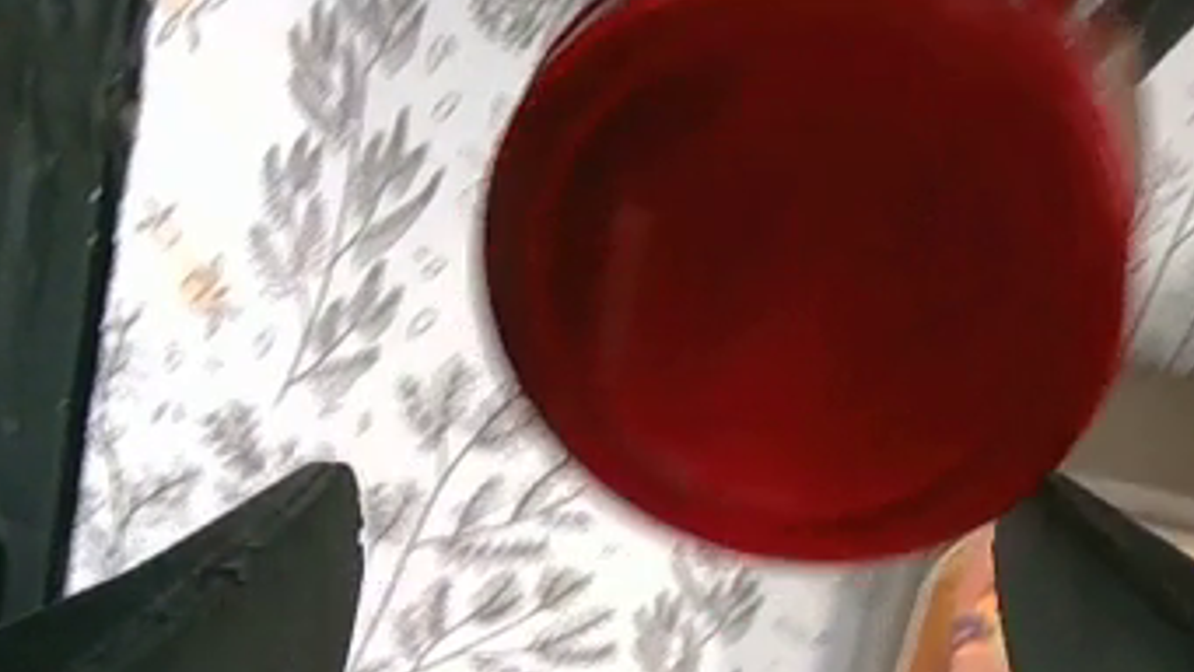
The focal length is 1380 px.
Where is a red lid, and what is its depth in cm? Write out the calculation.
Position in the image: (807, 215)
Opposite edges: (486, 238), (1127, 265)
Size in pixels = sqrt((1127 - 486)^2 + (265 - 238)^2) = 642 px
Actual size ≈ 5.8 cm
Depth = focal length * actual size / size in pixels = 1380 * 5.8 / 642 = 12.5 cm
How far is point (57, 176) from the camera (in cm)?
29.3
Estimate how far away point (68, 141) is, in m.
0.289
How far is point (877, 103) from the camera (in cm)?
11.9
